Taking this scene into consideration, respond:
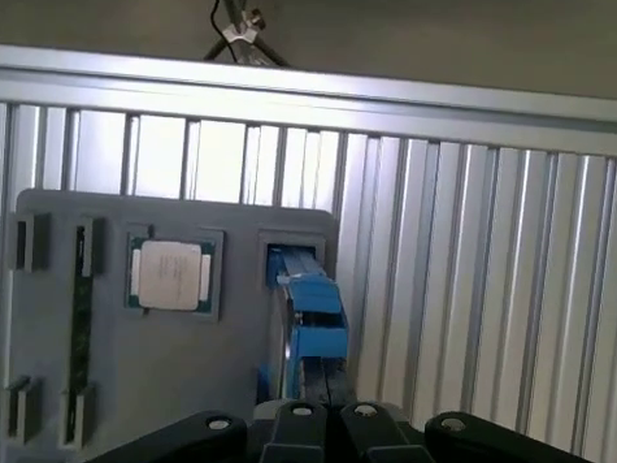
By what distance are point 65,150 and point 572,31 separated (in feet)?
3.968

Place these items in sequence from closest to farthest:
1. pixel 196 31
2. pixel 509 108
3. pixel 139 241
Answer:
pixel 139 241, pixel 509 108, pixel 196 31

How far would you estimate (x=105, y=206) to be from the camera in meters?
0.322

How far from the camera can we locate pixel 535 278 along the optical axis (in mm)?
354

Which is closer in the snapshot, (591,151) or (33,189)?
(33,189)

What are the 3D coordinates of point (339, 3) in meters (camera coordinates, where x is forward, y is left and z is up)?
(1.134, -0.070, 0.512)

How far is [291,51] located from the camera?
113.1cm

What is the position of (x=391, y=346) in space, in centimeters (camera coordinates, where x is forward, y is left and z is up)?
(34.6, -5.5, -7.6)

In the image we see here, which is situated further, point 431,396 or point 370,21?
point 370,21

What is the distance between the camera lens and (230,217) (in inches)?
12.93

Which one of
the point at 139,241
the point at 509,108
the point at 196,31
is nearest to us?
the point at 139,241

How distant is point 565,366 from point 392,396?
0.119 meters

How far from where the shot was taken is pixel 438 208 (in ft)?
1.122

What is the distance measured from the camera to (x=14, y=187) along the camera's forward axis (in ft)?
1.056

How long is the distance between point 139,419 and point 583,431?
30.2cm

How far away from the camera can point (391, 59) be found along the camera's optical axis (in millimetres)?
1147

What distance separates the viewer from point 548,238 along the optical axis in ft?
1.147

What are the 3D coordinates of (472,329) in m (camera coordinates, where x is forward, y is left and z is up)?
(0.352, -0.110, -0.066)

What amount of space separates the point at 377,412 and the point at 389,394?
249 mm

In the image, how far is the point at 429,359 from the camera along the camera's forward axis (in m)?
0.349

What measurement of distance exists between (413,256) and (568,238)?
106 millimetres

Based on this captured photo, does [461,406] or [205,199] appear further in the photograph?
[461,406]

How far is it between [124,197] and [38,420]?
157 millimetres
